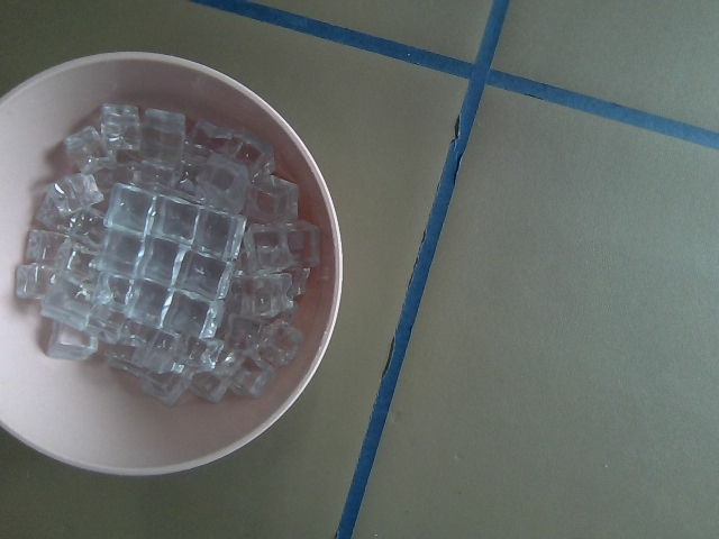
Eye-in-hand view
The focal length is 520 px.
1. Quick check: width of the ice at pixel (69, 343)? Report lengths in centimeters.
1.7
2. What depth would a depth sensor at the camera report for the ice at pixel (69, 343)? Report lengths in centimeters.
29.7
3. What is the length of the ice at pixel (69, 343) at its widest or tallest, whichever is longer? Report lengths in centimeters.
2.6
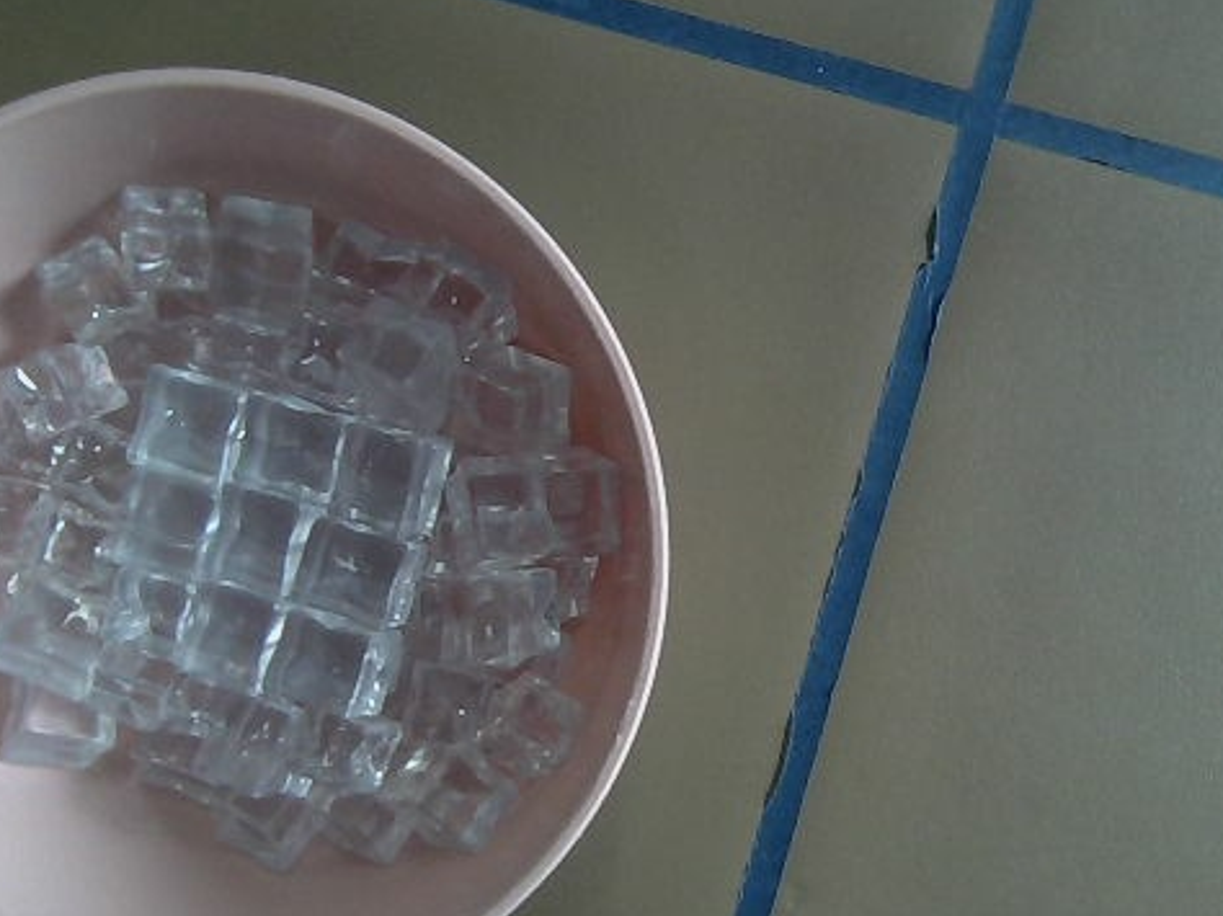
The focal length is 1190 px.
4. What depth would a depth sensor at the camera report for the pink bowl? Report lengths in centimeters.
28.8
